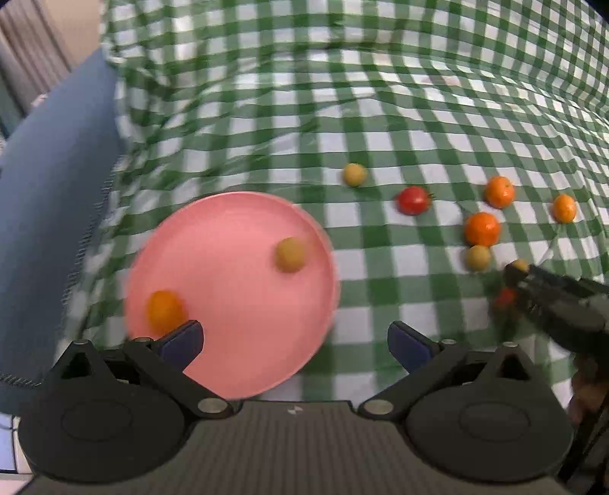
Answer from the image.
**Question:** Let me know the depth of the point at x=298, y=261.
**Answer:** 251mm

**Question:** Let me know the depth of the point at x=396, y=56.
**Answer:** 426mm

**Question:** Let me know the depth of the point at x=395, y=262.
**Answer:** 264mm

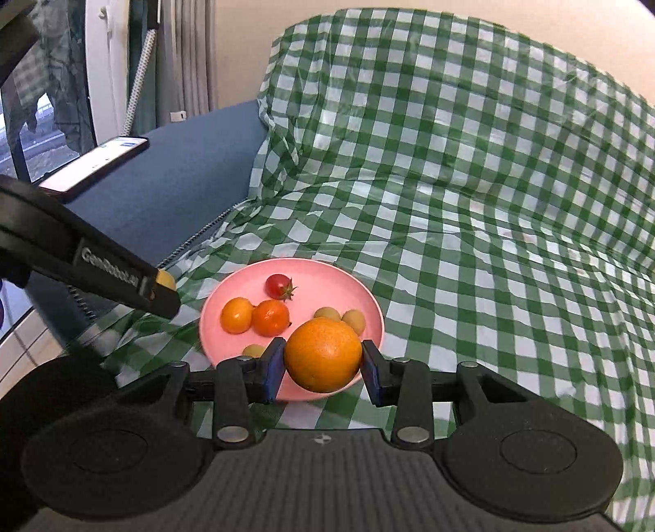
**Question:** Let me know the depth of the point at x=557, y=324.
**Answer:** 369mm

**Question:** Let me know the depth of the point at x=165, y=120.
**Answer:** 745mm

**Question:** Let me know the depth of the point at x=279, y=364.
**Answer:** 123mm

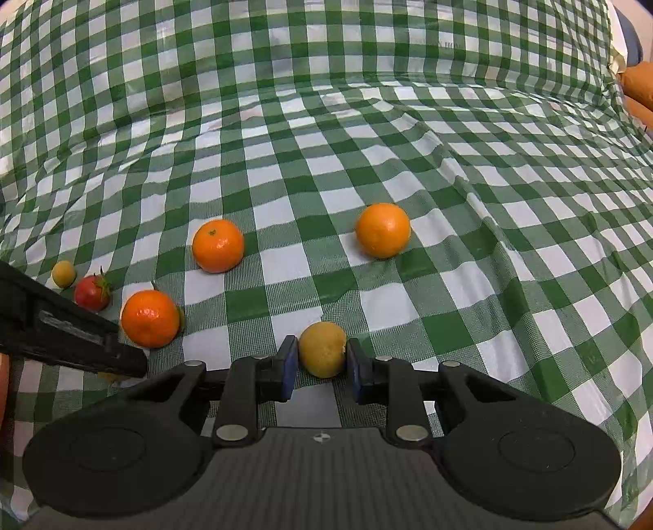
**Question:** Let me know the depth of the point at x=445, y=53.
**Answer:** 435mm

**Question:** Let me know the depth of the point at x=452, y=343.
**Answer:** 170mm

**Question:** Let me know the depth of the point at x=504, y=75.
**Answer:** 468mm

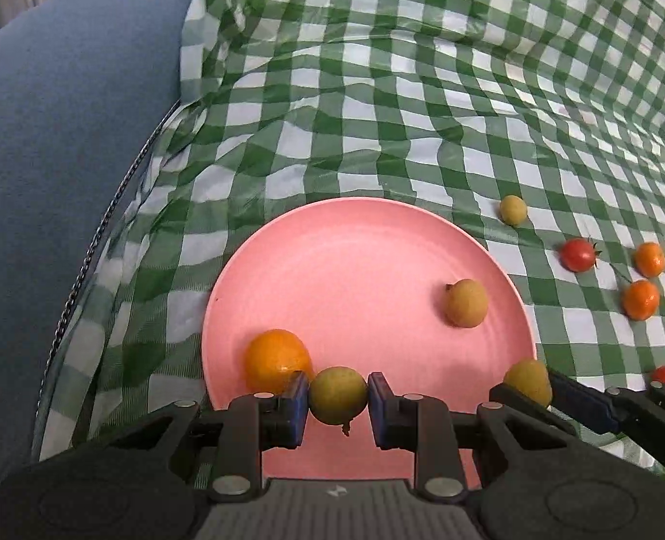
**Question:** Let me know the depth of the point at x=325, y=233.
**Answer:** 246mm

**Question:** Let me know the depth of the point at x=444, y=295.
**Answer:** 238mm

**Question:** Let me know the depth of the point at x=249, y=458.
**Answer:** 67mm

